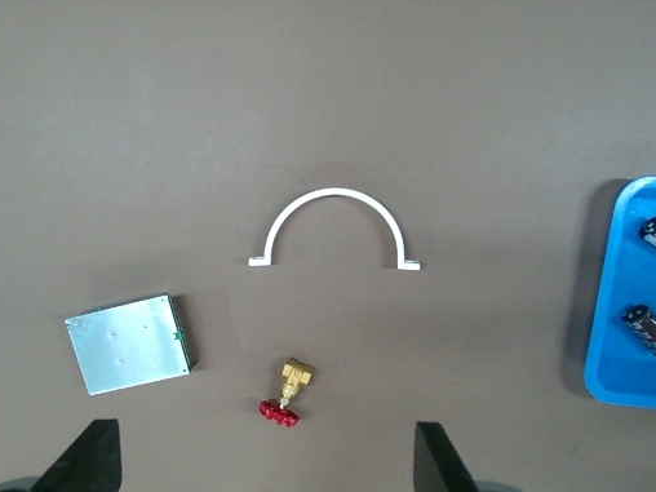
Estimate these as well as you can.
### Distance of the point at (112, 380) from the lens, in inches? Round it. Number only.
23

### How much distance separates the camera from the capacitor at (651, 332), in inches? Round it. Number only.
23

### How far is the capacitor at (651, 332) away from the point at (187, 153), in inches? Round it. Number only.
23

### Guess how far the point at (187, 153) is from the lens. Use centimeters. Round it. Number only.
59

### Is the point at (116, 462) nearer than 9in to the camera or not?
Yes

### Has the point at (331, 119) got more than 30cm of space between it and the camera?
Yes

